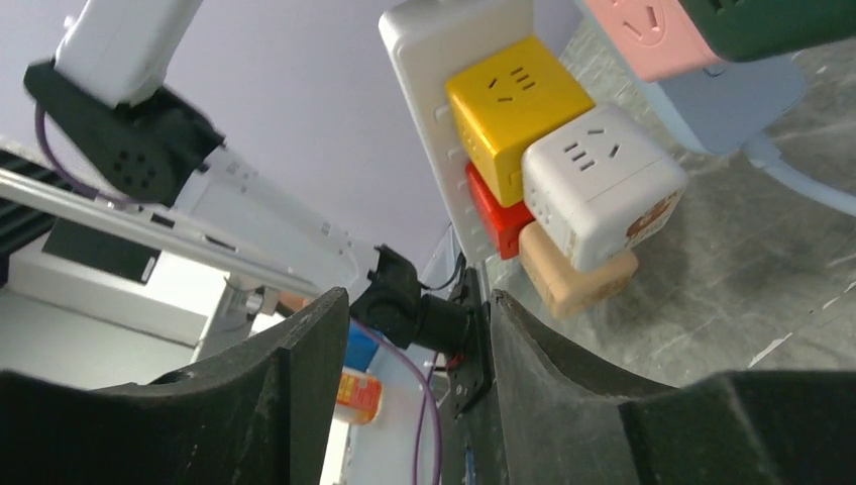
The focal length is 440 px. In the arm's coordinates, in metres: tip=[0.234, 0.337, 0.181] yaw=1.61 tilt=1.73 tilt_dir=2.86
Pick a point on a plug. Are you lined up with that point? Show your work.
Plug: at (515, 96)
Where the gripper would land if lowered vertically: (778, 442)
Offset right in the image ≈ 0.060 m (as if seen from straight overhead; perspective puts the point's pixel left of the landing spot)
Offset up in the image ≈ 0.112 m
Image right, in the arm's axes = (cos(yaw), sin(yaw)) = (cos(1.61), sin(1.61)) = (-0.039, 0.999)
Image up, in the arm's axes = (-sin(yaw), cos(yaw)) = (-0.999, -0.039)
Move = offset right × image right + offset up × image up = 0.060 × (-0.039, 0.999) + 0.112 × (-0.999, -0.039) = (-0.114, 0.056) m
Goal = tip + move = (0.234, 0.337) + (-0.114, 0.056) = (0.120, 0.393) m
Length of the move = √((-0.114)² + 0.056²) = 0.127 m
Lined up (within 0.02 m)? 0.127 ≥ 0.02, so no
